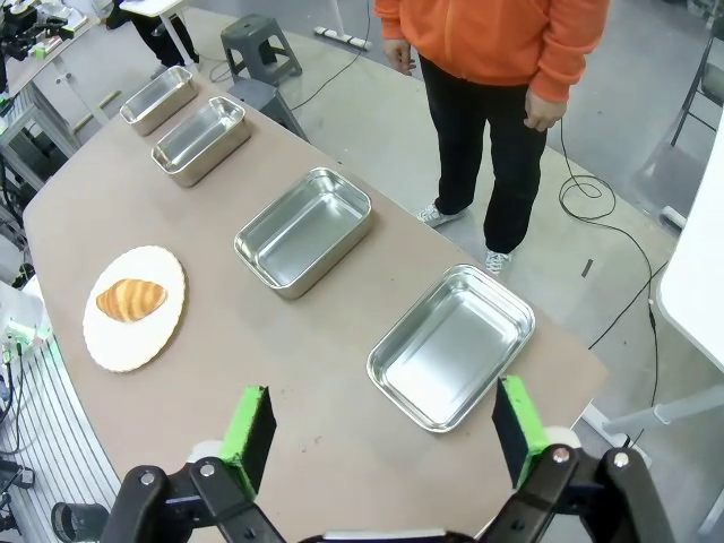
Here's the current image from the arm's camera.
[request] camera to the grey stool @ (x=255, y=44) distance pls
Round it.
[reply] Approx. 75 in
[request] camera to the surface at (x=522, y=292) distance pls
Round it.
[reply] Approx. 56 in
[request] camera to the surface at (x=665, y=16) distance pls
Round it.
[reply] Approx. 82 in
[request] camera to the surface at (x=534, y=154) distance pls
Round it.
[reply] Approx. 39 in
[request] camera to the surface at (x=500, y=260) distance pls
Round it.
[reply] Approx. 57 in
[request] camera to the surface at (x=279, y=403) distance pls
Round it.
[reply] Approx. 20 in
